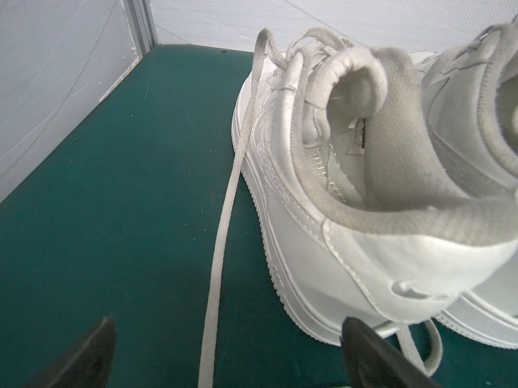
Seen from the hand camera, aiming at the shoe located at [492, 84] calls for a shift up.
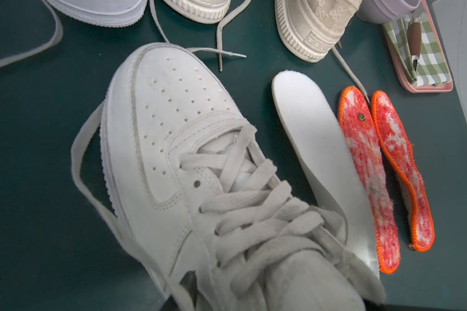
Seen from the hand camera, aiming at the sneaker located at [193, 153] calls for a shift up.
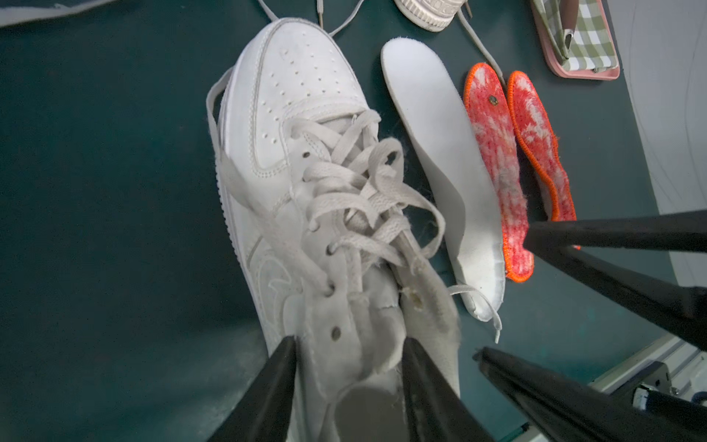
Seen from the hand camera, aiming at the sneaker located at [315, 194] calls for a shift up.
